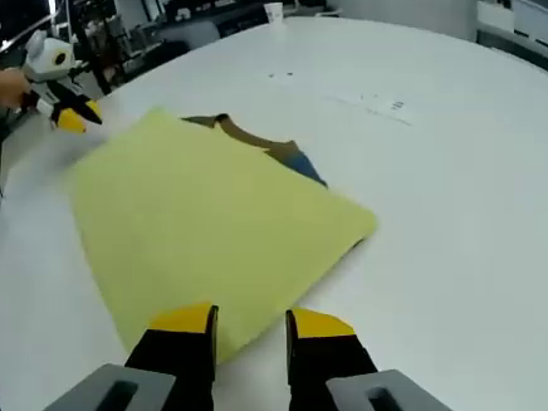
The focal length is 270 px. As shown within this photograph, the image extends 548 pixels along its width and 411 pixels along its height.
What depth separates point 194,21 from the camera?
1.89 meters

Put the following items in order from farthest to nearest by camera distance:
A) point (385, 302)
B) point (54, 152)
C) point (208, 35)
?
1. point (208, 35)
2. point (54, 152)
3. point (385, 302)

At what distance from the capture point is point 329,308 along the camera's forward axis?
0.524 ft

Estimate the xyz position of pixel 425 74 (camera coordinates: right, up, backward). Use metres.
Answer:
(0.271, 0.219, -0.369)

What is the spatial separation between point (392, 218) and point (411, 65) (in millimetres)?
375

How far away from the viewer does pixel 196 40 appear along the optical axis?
2.07 meters

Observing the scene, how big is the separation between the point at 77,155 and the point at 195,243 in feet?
1.19

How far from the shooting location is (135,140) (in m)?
0.35

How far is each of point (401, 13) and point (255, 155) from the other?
2.54 metres

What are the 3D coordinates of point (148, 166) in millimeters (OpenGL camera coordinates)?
(-151, 46, -295)

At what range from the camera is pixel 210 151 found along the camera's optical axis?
0.29 metres

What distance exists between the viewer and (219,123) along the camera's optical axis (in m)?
0.33

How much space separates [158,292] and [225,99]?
318 mm

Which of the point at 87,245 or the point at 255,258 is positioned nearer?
the point at 255,258

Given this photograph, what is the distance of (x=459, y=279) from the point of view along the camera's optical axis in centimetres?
15.0

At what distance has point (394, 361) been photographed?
127mm

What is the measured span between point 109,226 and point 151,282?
9.6 cm

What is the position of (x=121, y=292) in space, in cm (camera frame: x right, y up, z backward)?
(-12.2, -7.3, -18.3)

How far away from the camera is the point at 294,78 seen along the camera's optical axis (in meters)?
0.41

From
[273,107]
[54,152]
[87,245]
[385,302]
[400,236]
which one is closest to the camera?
[385,302]

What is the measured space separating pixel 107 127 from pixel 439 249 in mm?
551

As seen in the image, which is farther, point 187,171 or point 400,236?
point 187,171

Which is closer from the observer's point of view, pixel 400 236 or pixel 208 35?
pixel 400 236
